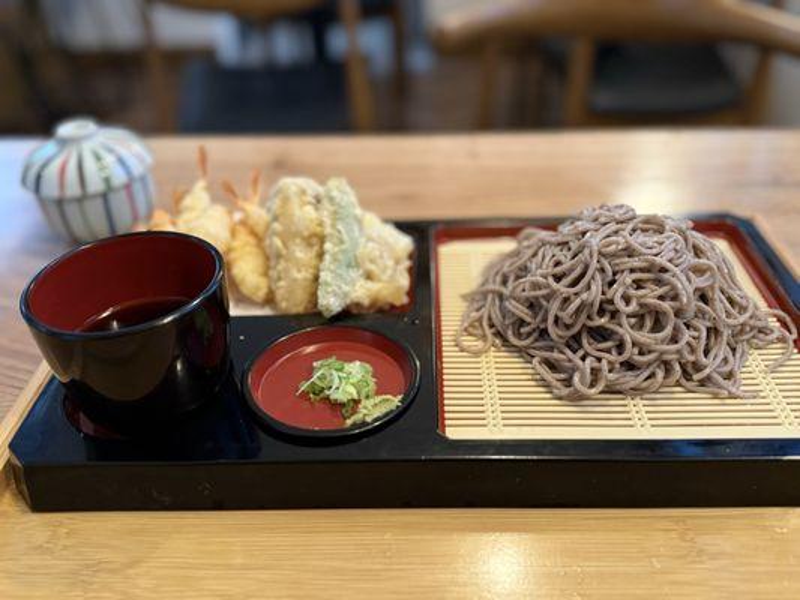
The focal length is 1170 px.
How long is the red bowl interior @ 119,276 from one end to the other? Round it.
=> 10 cm
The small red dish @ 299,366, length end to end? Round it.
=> 9 cm
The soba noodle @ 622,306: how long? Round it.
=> 16 cm
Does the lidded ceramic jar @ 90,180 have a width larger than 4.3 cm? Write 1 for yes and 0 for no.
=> 1
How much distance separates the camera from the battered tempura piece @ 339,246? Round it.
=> 61 cm
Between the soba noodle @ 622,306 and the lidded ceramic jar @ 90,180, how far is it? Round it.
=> 32 cm
